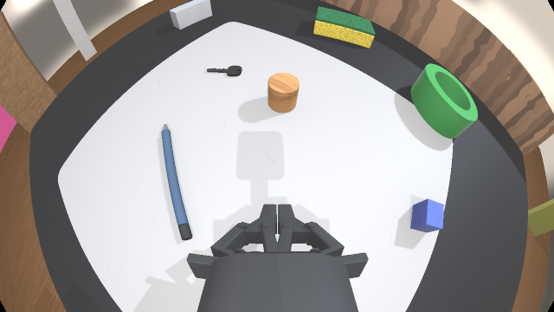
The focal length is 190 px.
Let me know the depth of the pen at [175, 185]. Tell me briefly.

15.7 cm or so.

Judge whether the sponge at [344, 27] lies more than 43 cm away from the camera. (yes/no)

No.

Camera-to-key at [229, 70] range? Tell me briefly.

I'd estimate 23.3 cm.

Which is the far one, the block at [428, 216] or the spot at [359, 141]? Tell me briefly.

The spot at [359, 141].

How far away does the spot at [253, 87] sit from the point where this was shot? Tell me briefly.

Around 22.5 cm.

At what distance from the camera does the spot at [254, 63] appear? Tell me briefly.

24.6 cm or so.

